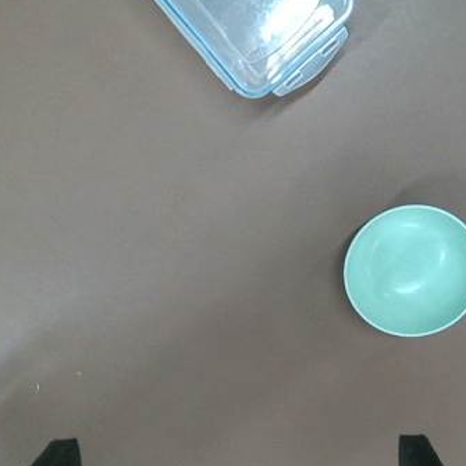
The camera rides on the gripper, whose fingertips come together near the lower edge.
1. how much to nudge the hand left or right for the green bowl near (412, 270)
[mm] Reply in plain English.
The lateral offset of the green bowl near (412, 270) from the gripper fingertips is 156 mm to the right.
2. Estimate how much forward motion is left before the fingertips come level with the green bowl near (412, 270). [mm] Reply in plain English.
Only counting the approach direction, the green bowl near (412, 270) is forward of the fingertip plane by 396 mm.
